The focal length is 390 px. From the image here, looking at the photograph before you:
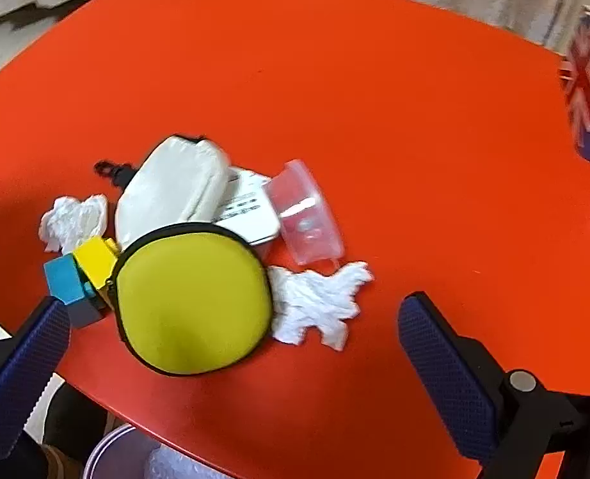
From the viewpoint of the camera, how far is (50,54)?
13.83 inches

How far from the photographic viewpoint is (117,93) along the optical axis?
1.028 feet

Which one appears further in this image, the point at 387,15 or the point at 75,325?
the point at 387,15

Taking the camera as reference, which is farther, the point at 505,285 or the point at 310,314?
the point at 505,285

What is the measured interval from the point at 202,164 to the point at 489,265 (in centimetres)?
19.5

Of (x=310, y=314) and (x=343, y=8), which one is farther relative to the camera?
(x=343, y=8)

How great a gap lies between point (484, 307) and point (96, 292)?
0.755ft

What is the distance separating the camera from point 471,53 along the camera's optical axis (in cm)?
37.5

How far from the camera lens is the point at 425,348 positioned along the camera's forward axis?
0.100 m

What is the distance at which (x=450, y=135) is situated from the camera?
30.3 cm

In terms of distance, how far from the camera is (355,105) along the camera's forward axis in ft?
1.034

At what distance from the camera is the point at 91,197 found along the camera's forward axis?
0.230 m

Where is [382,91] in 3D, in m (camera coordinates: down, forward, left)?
(-0.128, 0.327, -0.081)

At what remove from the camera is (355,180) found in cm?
27.3

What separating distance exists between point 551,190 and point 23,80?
528 millimetres

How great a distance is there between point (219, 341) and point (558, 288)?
230 millimetres

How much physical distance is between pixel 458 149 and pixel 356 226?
12.0 centimetres

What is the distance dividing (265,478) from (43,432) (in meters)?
0.615

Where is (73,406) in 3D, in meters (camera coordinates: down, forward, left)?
(0.290, 0.534, 0.347)

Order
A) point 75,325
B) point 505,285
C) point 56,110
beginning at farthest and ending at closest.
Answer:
1. point 56,110
2. point 505,285
3. point 75,325

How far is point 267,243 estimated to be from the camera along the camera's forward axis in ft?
0.708

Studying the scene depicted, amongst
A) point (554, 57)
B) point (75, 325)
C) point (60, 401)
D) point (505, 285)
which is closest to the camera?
point (75, 325)

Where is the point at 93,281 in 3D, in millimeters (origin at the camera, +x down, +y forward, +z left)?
(25, 188, 105)
